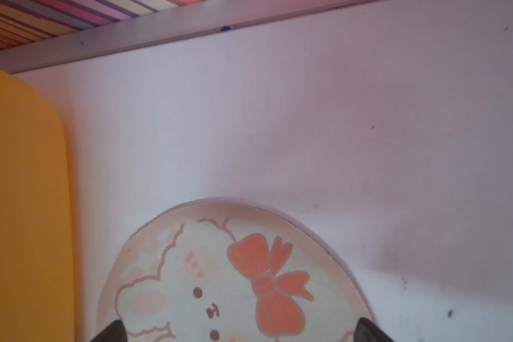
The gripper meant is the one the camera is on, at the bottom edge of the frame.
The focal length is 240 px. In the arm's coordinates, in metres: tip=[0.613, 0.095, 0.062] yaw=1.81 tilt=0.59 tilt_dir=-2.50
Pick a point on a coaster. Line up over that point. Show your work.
Coaster: at (238, 305)
Going straight down, the gripper lands at: (263, 300)
Offset right in the picture ≈ -0.014 m
Offset up in the picture ≈ -0.004 m
Picture right, in the arm's axes = (cos(yaw), sin(yaw)) = (cos(1.81), sin(1.81)) = (-0.237, 0.972)
Picture up, in the arm's axes = (-sin(yaw), cos(yaw)) = (-0.972, -0.237)
Move = offset right × picture right + offset up × picture up = -0.014 × (-0.237, 0.972) + (-0.004) × (-0.972, -0.237) = (0.007, -0.013) m
Target = tip + move = (0.613, 0.095) + (0.007, -0.013) = (0.620, 0.082) m
Distance to move = √(0.007² + (-0.013)²) = 0.015 m
Lined up before the move (within 0.02 m)? 0.015 < 0.02, so yes
